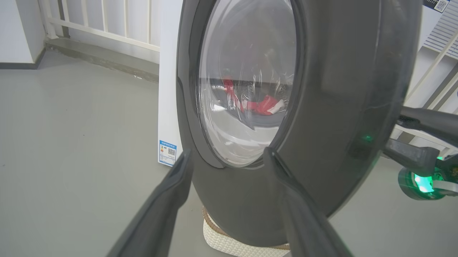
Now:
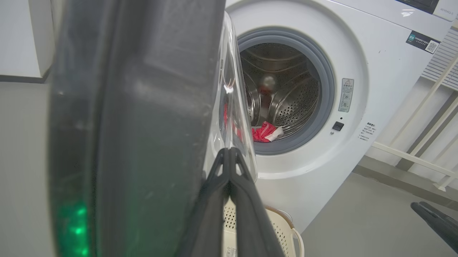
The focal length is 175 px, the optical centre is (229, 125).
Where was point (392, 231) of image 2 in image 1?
[392, 200]
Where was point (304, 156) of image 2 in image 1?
hidden
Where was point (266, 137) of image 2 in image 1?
[268, 110]
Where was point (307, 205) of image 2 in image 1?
hidden
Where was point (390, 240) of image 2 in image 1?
[390, 208]
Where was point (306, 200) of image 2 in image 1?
hidden
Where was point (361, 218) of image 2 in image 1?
[362, 188]
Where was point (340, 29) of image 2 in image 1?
out of view
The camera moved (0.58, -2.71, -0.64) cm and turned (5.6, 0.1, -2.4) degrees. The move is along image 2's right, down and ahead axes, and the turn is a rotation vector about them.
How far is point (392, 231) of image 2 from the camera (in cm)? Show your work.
Same point in image 1: (392, 200)
Lens distortion: too large to triangulate
Depth by eye ≈ 80.6 cm
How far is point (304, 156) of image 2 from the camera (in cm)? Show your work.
Same point in image 1: hidden, so can't triangulate
Depth by eye ≈ 50.9 cm
